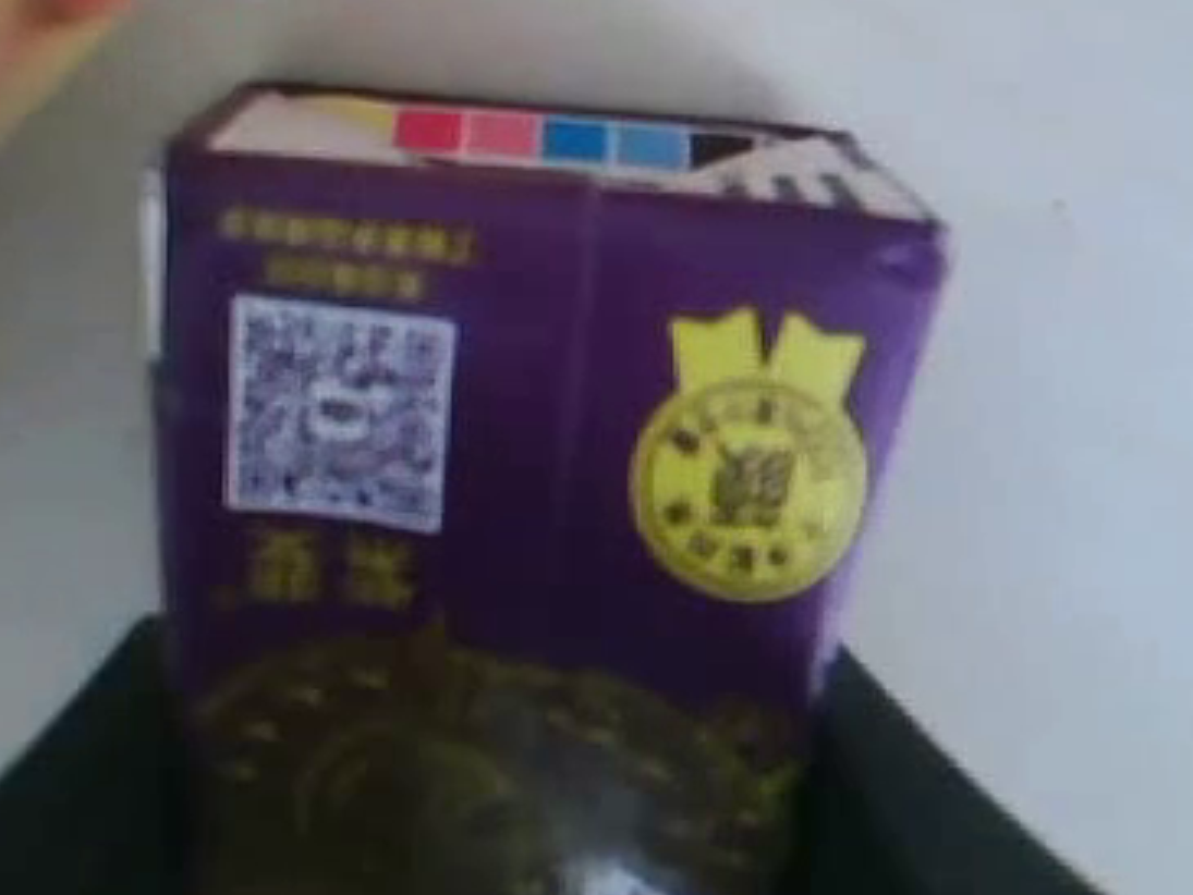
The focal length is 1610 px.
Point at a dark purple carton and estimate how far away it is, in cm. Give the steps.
Position in the image: (534, 540)
Opposite edges: (168, 622), (831, 622)
Apparent size = 831 - 168 = 663 px
Real size ≈ 3.7 cm
Distance = focal length × real size / apparent size = 1610 × 3.7 / 663 = 9.0 cm
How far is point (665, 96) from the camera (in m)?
0.122
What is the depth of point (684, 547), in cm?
8.6
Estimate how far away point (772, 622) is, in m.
0.088
